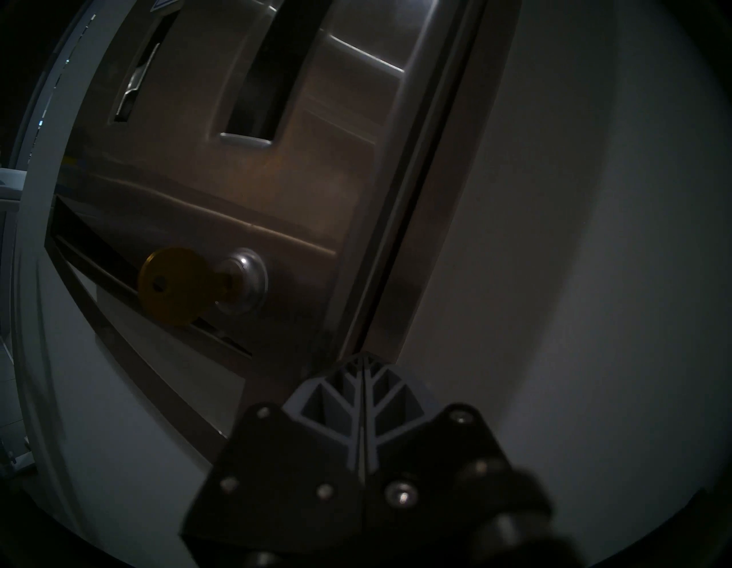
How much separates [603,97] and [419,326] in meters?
0.20

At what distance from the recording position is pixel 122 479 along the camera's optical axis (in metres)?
0.25

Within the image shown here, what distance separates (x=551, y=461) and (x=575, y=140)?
0.711ft

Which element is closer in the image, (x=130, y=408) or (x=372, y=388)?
(x=372, y=388)

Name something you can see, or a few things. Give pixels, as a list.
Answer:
- wall-mounted dispenser (399, 222)

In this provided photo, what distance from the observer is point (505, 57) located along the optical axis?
0.16 meters

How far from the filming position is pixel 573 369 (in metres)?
0.16

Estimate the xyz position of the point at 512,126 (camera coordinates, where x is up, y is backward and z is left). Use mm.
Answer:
(99, -163, -98)

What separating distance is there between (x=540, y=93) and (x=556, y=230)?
9.2 centimetres

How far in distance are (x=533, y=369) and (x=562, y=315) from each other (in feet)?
0.13

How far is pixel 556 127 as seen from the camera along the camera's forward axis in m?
0.16

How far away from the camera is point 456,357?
6.96 inches

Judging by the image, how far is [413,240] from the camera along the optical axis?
0.17 metres

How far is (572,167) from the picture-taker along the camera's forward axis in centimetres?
15.7

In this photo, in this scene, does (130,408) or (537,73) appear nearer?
(537,73)

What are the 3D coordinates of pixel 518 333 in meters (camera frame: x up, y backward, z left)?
(-0.033, -0.169, -0.100)

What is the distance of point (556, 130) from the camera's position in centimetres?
15.8

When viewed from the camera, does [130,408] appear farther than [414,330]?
Yes
